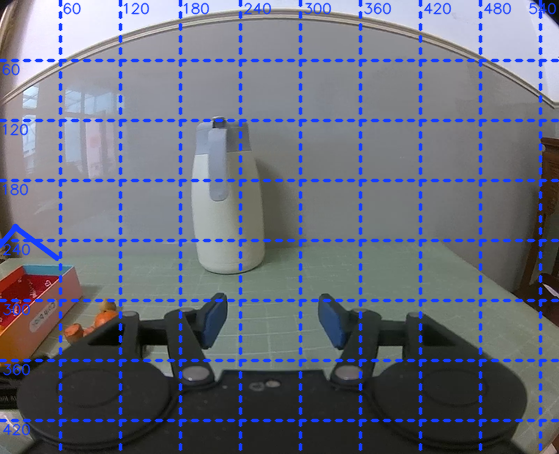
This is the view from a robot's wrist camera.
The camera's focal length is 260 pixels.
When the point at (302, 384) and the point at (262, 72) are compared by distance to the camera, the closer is the point at (302, 384).
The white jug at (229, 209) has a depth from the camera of 43 centimetres.
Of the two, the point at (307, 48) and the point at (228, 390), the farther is the point at (307, 48).
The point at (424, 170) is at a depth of 55 centimetres.
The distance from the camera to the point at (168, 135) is 51 centimetres.
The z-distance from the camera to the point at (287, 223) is 58 centimetres.
